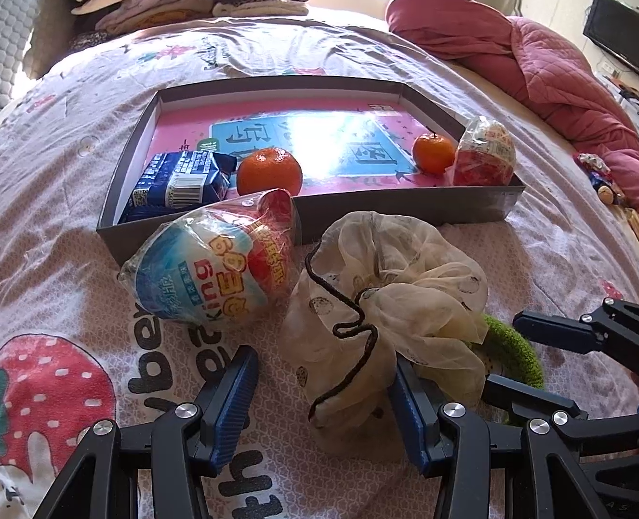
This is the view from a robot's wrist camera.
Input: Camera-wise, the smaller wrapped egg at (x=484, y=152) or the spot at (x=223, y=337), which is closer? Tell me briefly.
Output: It looks like the spot at (x=223, y=337) is nearer.
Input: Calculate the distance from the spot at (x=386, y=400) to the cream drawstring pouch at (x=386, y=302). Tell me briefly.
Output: 3.9 cm or so.
